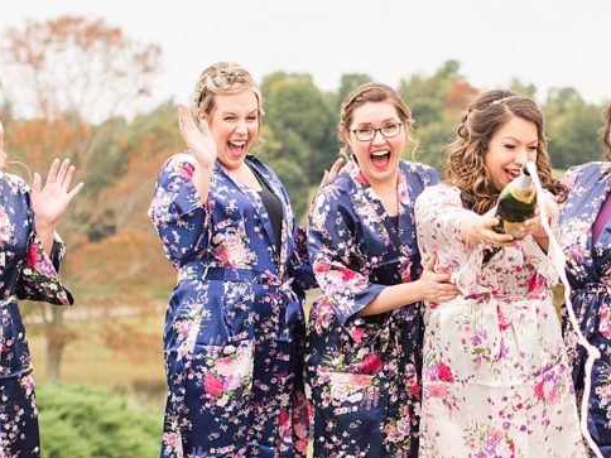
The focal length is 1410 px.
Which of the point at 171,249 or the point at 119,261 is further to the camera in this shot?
the point at 119,261

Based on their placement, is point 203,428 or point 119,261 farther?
point 119,261

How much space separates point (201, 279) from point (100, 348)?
10676 millimetres

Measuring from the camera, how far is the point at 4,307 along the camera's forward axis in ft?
14.4

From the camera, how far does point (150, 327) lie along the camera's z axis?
46.4ft

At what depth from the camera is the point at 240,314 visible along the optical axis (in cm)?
432

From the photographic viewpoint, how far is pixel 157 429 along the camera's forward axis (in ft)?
36.6

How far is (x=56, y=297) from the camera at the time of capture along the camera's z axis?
456 centimetres

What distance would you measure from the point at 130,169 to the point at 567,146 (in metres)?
4.30

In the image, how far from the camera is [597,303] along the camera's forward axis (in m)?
4.29

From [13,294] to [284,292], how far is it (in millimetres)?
840

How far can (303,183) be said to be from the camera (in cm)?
1311

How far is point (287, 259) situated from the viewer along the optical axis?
4468 mm

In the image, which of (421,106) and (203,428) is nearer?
(203,428)

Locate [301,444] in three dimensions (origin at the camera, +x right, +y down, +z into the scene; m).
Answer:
(-0.01, 0.69, 4.50)

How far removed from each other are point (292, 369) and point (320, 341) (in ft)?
0.58

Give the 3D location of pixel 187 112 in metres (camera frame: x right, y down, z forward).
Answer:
(-0.36, -0.36, 4.41)

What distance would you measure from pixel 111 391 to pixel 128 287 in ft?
7.28

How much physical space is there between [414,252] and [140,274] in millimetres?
9575

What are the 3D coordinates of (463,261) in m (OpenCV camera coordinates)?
(0.45, 0.09, 3.97)

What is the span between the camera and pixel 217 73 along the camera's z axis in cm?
446
